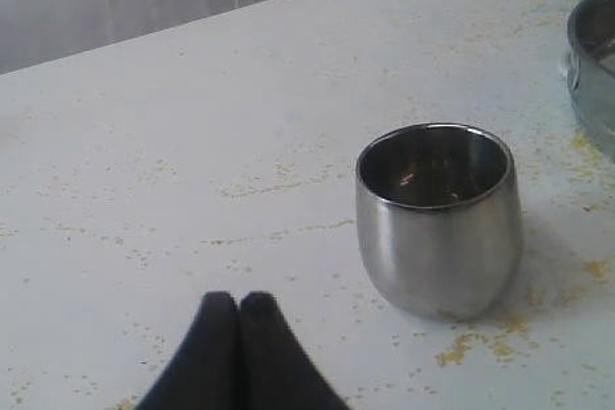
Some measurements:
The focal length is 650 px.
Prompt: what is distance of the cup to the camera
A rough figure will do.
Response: That's 272 millimetres.

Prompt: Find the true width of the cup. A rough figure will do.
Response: Approximately 71 millimetres.

